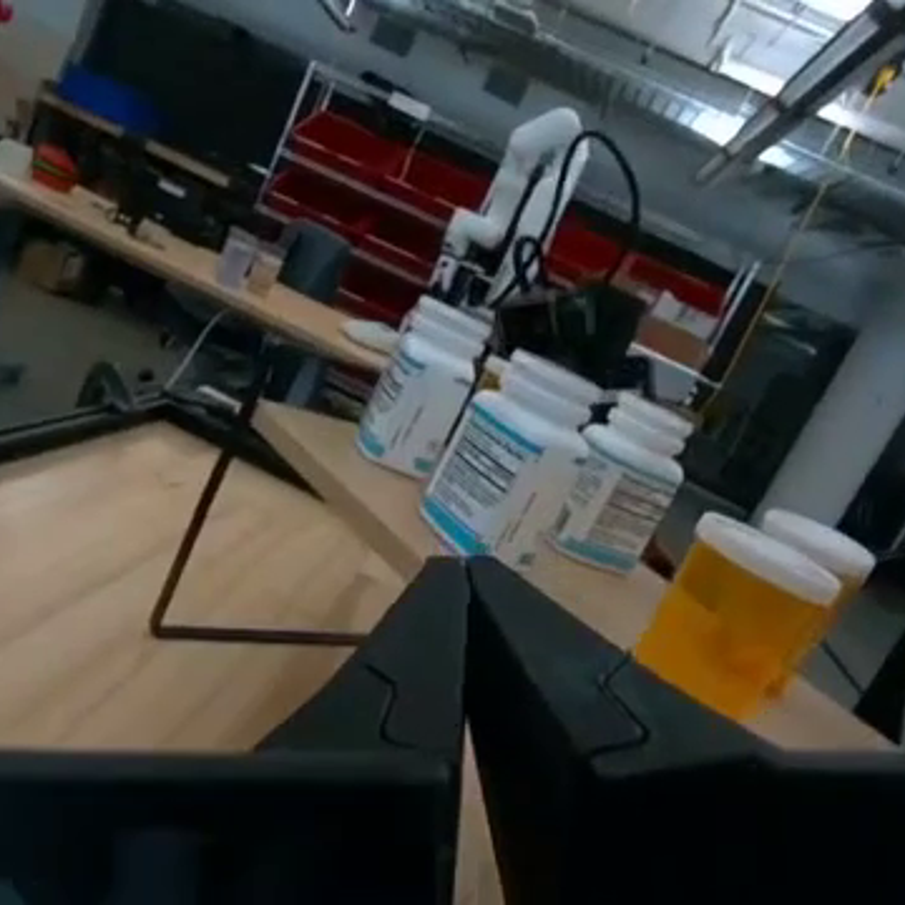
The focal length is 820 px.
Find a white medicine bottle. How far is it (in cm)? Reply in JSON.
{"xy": [514, 451], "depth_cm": 33.5}
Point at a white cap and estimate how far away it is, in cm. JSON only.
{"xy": [742, 544], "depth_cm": 27.7}
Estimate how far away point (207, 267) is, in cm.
252.1
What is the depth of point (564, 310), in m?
0.628
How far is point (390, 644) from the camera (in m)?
0.078
